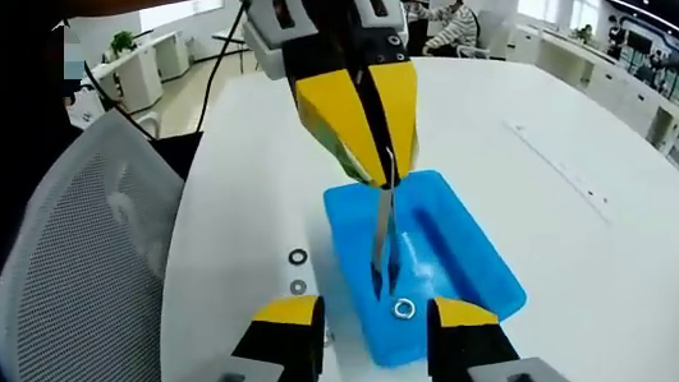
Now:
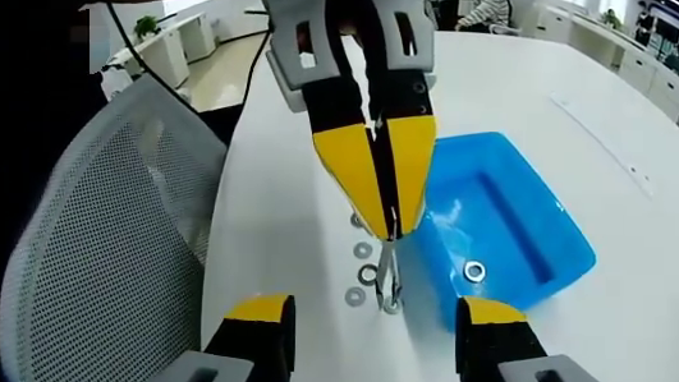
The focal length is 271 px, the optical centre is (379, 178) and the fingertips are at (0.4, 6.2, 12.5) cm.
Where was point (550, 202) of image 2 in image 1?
[482, 243]
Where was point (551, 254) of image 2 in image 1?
[484, 292]
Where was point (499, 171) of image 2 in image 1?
[436, 209]
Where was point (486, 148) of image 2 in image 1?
[425, 186]
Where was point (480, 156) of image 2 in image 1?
[419, 193]
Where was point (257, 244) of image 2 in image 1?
[210, 289]
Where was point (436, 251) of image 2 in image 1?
[366, 290]
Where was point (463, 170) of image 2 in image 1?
[404, 206]
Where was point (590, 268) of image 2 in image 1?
[520, 308]
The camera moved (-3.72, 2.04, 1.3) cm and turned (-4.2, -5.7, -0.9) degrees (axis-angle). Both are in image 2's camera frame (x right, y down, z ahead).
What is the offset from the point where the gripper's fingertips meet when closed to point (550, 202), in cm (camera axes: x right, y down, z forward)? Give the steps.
In image 1: (482, 243)
Lens distortion: too large to triangulate
Depth by eye ≈ 19.9 cm
Right of the camera ≈ 14.7 cm
Down from the camera ≈ 2.1 cm
Offset = (right, down, depth) − fingertips = (14.7, 2.1, 19.9) − (0.4, 6.2, 12.5) = (14.3, -4.1, 7.4) cm
Would closing now pinch that exact spot? no
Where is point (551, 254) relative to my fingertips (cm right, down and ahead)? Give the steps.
In image 1: (484, 292)
Lens distortion: too large to triangulate
Depth by eye ≈ 19.6 cm
Right of the camera ≈ 15.1 cm
Down from the camera ≈ 6.8 cm
Offset = (right, down, depth) − fingertips = (15.1, 6.8, 19.6) − (0.4, 6.2, 12.5) = (14.7, 0.6, 7.1) cm
Would closing now pinch that exact spot? no
